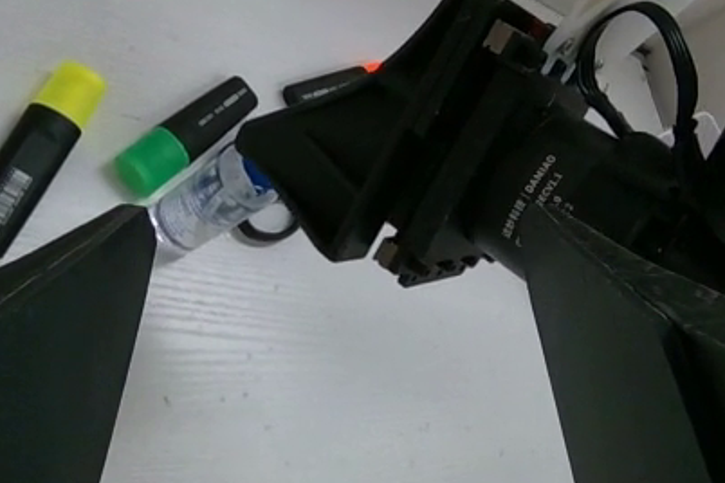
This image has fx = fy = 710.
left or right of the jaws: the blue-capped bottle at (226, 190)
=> Left
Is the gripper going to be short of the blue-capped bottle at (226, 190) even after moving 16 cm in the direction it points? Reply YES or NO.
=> NO
